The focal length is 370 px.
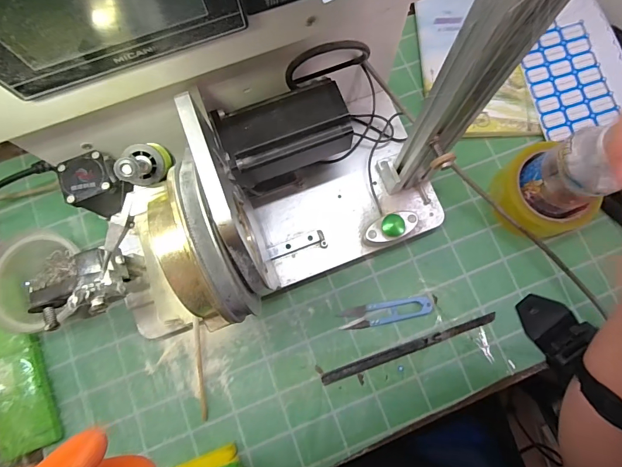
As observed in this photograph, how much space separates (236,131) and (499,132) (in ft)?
1.01

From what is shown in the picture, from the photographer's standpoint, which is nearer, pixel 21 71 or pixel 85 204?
pixel 21 71

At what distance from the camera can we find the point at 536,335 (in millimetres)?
259

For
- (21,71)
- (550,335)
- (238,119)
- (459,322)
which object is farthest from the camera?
(459,322)

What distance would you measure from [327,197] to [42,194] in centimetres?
35.0

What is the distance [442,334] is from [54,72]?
15.68 inches

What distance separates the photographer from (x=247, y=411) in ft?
1.32

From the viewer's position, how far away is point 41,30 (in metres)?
0.19

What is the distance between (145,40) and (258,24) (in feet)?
0.23

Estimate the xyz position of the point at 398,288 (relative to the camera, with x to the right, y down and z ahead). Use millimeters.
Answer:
(99, 62, 418)

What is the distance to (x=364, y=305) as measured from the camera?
1.357 feet

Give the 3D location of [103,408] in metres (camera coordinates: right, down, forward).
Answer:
(-0.220, 0.187, 0.409)

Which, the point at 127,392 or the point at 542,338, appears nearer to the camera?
the point at 542,338

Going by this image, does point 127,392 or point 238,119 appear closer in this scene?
point 238,119

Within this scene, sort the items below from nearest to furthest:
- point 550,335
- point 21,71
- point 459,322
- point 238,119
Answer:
point 21,71
point 550,335
point 238,119
point 459,322

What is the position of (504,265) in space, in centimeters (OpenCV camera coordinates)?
(22.2, 3.7, 41.9)

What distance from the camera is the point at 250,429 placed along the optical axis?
0.40 meters

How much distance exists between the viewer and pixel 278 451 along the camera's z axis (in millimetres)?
392

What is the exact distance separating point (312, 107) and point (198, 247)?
17.1cm

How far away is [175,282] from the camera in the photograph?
9.43 inches

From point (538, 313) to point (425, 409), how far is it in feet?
0.61

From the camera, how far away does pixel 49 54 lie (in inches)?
7.91

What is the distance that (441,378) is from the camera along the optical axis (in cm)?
39.7
